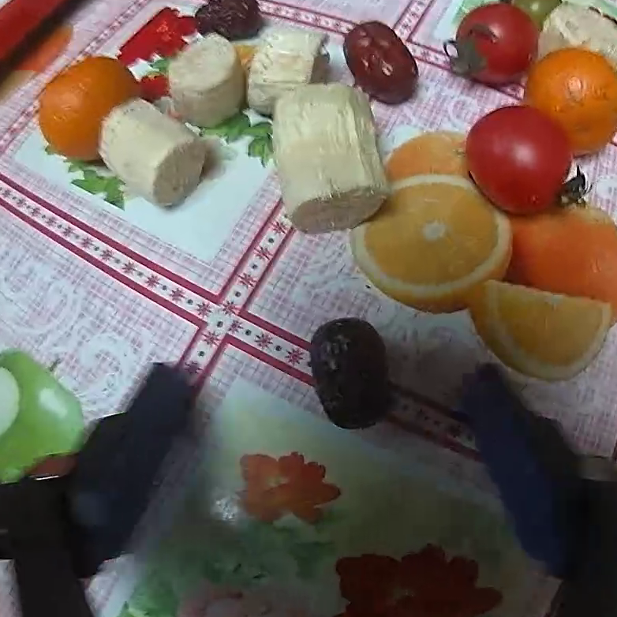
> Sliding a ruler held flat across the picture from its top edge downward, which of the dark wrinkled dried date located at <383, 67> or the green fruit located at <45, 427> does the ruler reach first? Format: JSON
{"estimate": "the dark wrinkled dried date"}
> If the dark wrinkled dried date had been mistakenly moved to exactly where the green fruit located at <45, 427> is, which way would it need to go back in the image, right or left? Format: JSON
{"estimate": "right"}
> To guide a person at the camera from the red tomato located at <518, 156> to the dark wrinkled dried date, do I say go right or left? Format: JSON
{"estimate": "left"}
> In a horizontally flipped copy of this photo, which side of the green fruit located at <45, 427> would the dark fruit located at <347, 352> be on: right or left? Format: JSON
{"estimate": "left"}
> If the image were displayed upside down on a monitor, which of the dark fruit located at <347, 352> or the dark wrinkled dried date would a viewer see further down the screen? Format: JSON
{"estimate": "the dark wrinkled dried date"}
